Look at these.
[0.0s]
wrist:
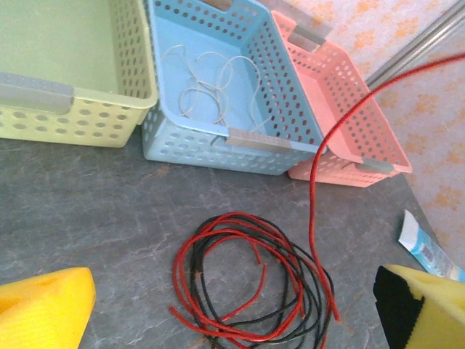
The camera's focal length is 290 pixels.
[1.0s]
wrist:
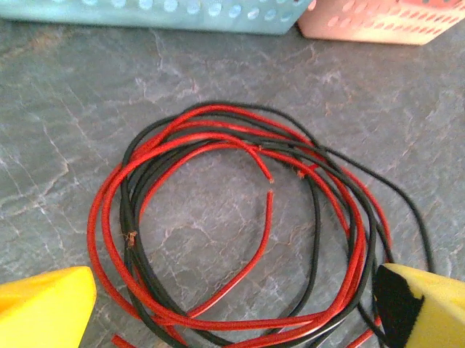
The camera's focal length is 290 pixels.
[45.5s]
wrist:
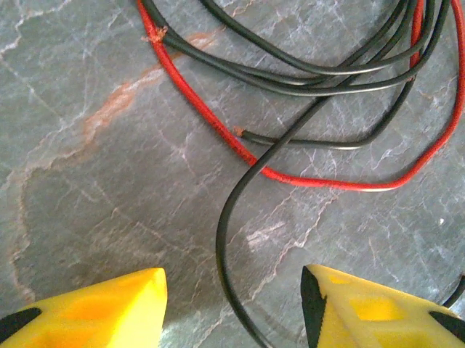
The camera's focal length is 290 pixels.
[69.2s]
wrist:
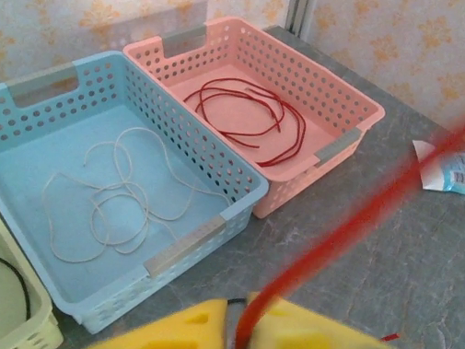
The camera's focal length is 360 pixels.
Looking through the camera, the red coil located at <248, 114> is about 0.544 meters away.
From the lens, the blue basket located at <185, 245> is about 0.298 meters away.
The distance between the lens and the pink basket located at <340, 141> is 0.404 meters.
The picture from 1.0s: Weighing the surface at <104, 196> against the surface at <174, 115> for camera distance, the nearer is the surface at <104, 196>.
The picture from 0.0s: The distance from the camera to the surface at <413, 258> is 0.481 meters.
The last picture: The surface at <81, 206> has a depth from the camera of 0.406 meters.
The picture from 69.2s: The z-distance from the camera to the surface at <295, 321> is 0.075 meters.
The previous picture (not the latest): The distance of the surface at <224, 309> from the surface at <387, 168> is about 0.098 meters.
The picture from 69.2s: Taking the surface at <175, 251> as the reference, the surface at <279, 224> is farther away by 0.131 meters.
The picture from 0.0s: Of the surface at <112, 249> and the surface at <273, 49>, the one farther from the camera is the surface at <273, 49>.
